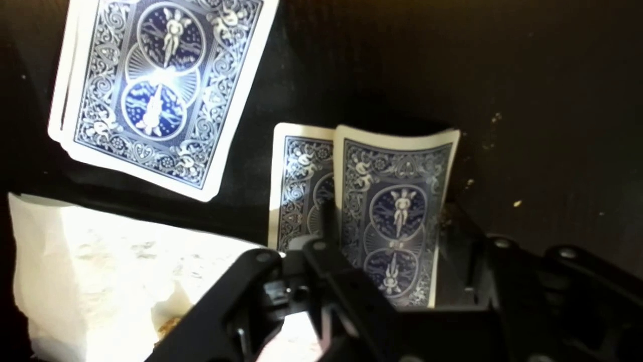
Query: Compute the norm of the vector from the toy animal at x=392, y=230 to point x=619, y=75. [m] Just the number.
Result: Not in frame
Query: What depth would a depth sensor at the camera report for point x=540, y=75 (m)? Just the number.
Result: 0.143
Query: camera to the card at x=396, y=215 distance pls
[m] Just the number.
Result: 0.156
